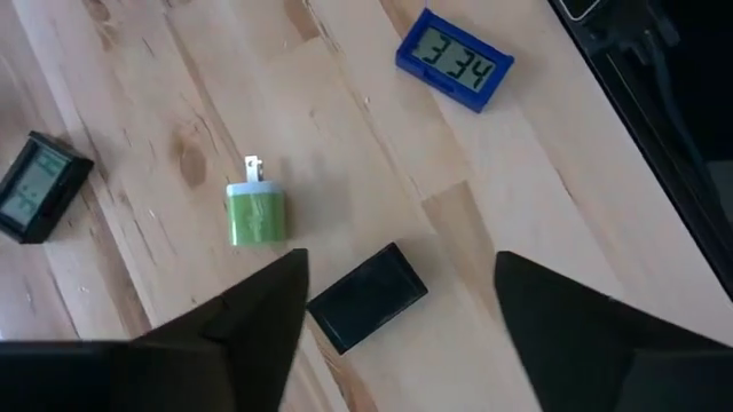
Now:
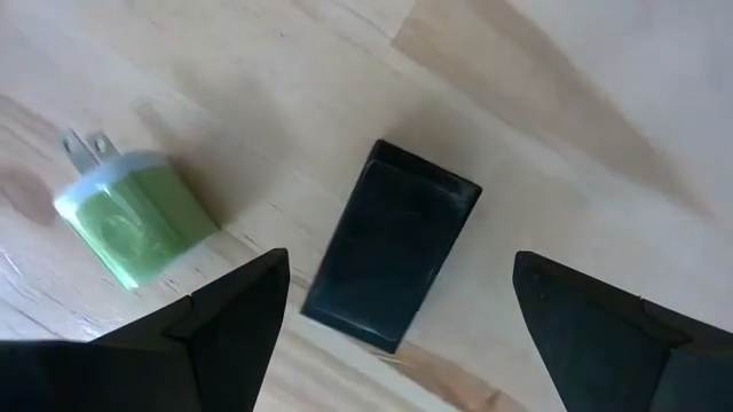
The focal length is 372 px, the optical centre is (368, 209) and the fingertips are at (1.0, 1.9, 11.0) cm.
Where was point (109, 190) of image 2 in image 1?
[256, 195]
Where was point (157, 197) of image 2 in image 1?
[275, 210]
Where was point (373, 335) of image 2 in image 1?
[337, 339]
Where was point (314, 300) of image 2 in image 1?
[318, 303]
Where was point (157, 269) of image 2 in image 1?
[254, 242]
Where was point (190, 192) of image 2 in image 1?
[284, 214]
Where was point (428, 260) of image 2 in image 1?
[385, 313]
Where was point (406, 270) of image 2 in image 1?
[372, 312]
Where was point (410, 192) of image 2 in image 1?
[394, 275]
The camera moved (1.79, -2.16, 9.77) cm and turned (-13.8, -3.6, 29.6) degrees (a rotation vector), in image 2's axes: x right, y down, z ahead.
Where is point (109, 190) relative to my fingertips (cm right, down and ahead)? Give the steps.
In image 1: (256, 195)
Lens distortion: small
With the camera's turn undone = (256, 195) rotated by (13.8, 3.6, -29.6) degrees = (263, 160)
Disparity in x = 263 − 109 = 154 px
Pixels from centre = 263 − 368 = -105 px
Depth = (focal length × move right − pixels from centre × move ahead) ÷ disparity = (372 × 1.79 − (-105) × 9.77) ÷ 154 = (665.88 − (-1025.85)) ÷ 154 = 1691.73 ÷ 154 = 11.0 cm
Right of the camera = (x − centre x) × depth ÷ focal length = (109 − 368) × 11.0 ÷ 372 = -7.7 cm
Down from the camera = (y − centre y) × depth ÷ focal length = (190 − 209) × 11.0 ÷ 372 = -0.6 cm
Offset = (right, down, depth) − fingertips = (-7.7, -0.6, 11.0) − (1.0, 1.9, 11.0) = (-8.7, -2.5, 0.0) cm
Between the fingers? no
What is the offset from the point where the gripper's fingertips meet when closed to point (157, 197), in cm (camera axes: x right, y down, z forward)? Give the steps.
In image 1: (275, 210)
Lens distortion: small
With the camera's turn undone = (275, 210) rotated by (13.8, 3.6, -29.6) degrees = (287, 164)
Disparity in x = 287 − 157 = 130 px
Pixels from centre = 287 − 368 = -81 px
Depth = (focal length × move right − pixels from centre × move ahead) ÷ disparity = (372 × 1.79 − (-81) × 9.77) ÷ 130 = (665.88 − (-791.37)) ÷ 130 = 1457.25 ÷ 130 = 11.2 cm
Right of the camera = (x − centre x) × depth ÷ focal length = (157 − 368) × 11.2 ÷ 372 = -6.4 cm
Down from the camera = (y − centre y) × depth ÷ focal length = (197 − 209) × 11.2 ÷ 372 = -0.4 cm
Offset = (right, down, depth) − fingertips = (-6.4, -0.4, 11.2) − (1.0, 1.9, 11.0) = (-7.4, -2.3, 0.2) cm
Between the fingers? no
